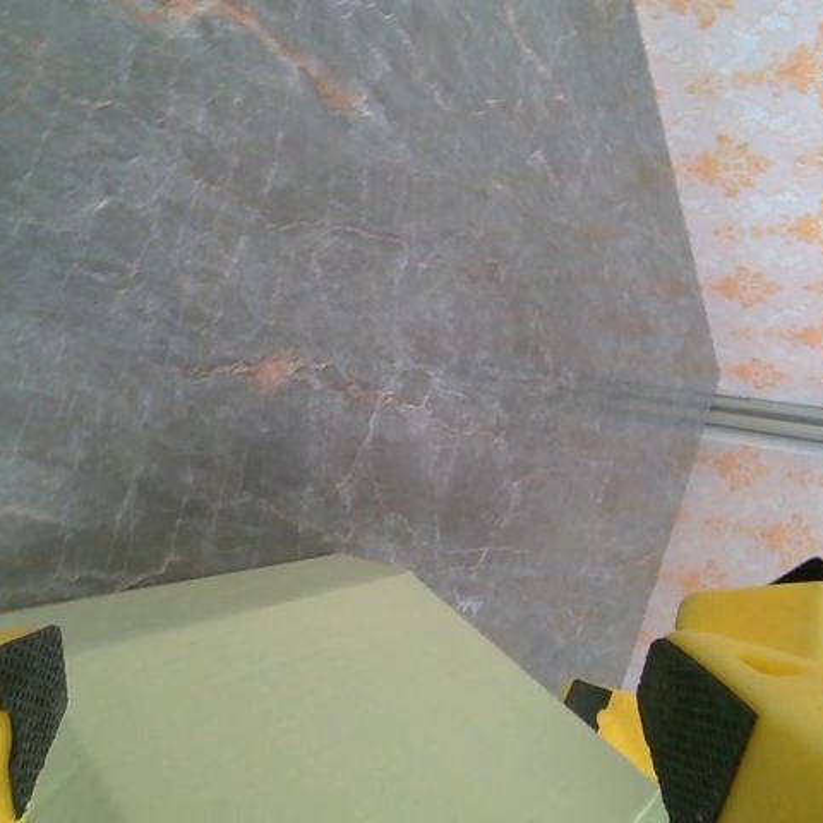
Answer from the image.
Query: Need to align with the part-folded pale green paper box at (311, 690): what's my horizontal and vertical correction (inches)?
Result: Left: 0.4 inches, down: 2.5 inches
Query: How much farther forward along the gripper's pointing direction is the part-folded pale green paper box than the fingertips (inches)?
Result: Around 2.1 inches
